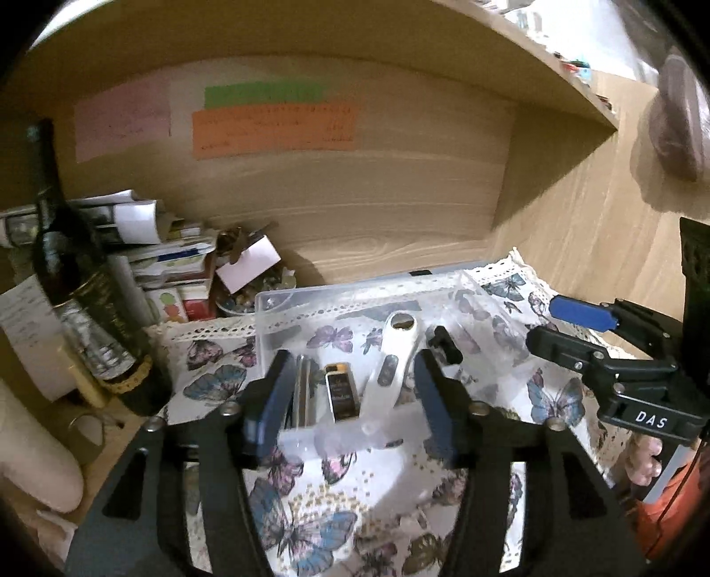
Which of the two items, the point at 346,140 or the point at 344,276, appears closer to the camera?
the point at 346,140

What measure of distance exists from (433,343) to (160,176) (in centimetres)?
39.9

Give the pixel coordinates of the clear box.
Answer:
[284, 306]

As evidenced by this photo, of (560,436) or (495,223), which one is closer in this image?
(560,436)

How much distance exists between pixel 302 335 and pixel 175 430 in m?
0.262

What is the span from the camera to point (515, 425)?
2.66 inches

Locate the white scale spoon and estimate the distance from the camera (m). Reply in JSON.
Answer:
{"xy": [391, 355], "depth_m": 0.283}

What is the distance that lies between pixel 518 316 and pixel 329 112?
406 millimetres

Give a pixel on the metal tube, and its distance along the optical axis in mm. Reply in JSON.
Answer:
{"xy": [304, 393], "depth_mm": 257}

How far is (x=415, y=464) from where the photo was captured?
0.658 ft

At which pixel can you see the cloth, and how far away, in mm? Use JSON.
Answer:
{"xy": [311, 511], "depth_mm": 160}

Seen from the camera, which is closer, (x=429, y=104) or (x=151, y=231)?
(x=151, y=231)

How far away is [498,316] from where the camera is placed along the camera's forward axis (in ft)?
1.238

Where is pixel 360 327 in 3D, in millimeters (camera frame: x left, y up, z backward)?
(-7, -52, -346)

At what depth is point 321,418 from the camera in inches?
9.21

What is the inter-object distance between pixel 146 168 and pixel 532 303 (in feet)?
2.041

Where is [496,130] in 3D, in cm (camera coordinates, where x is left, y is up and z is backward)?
(-25.6, 28.2, -38.6)

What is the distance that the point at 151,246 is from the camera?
219 mm

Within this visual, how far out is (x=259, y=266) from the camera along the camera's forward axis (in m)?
0.300

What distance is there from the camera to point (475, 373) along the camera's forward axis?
0.291 m

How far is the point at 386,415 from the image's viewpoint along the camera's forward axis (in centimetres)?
17.2
